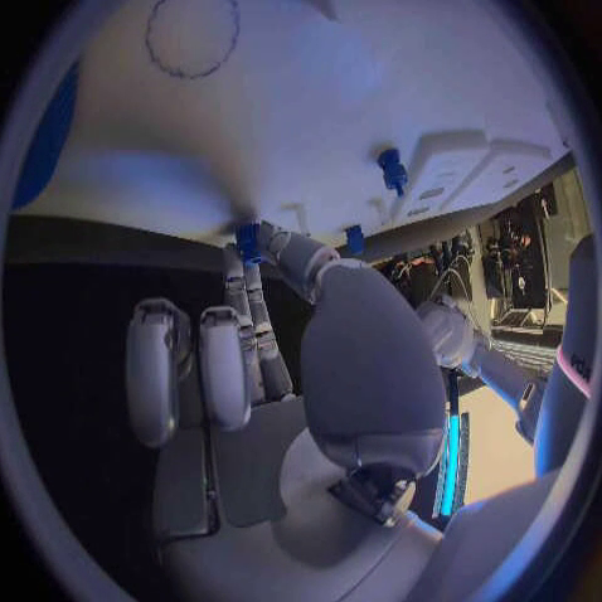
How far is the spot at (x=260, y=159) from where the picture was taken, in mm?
68 mm
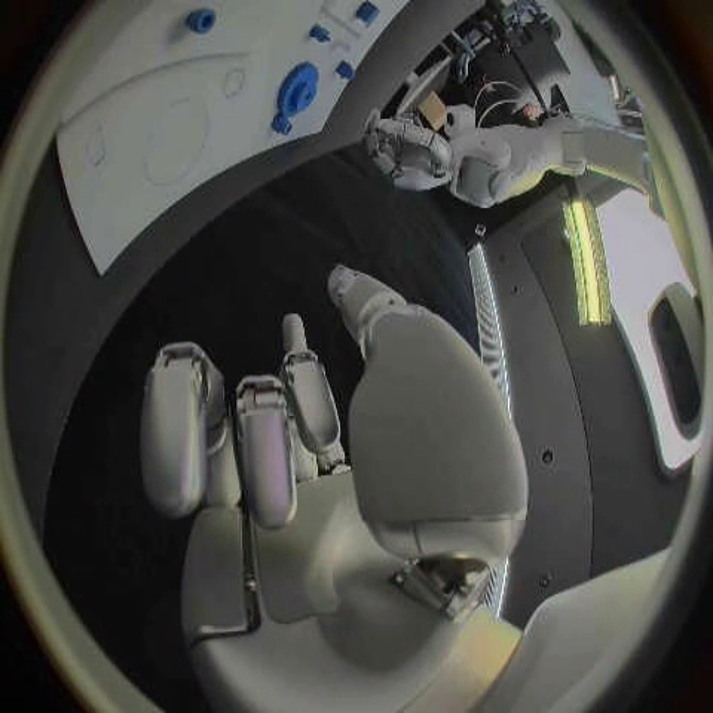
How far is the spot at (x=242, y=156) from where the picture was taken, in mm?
179 mm
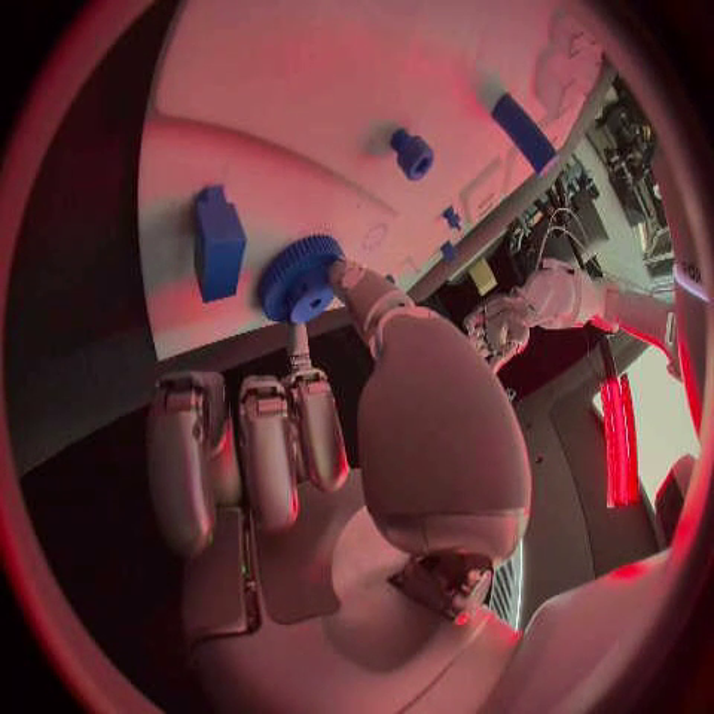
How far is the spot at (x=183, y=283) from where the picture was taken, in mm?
70 mm
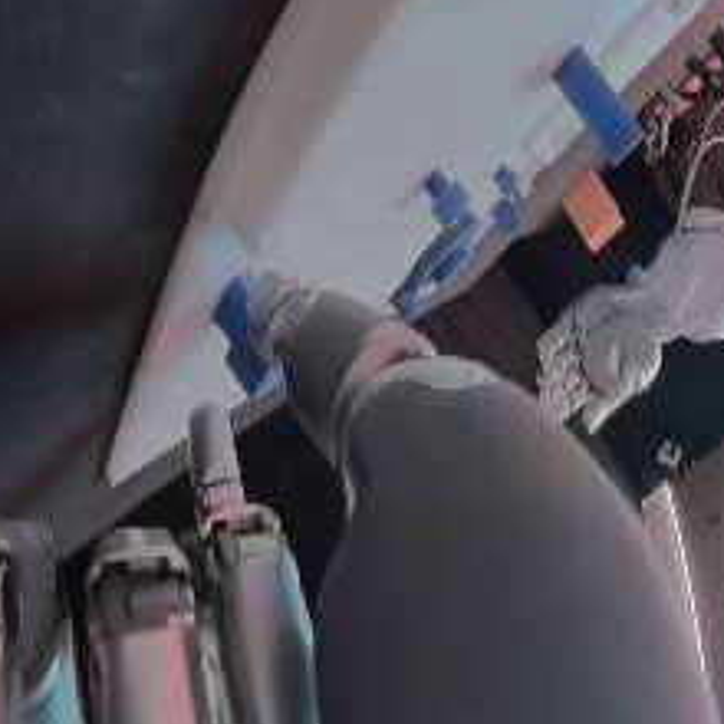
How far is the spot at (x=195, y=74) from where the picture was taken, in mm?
70 mm
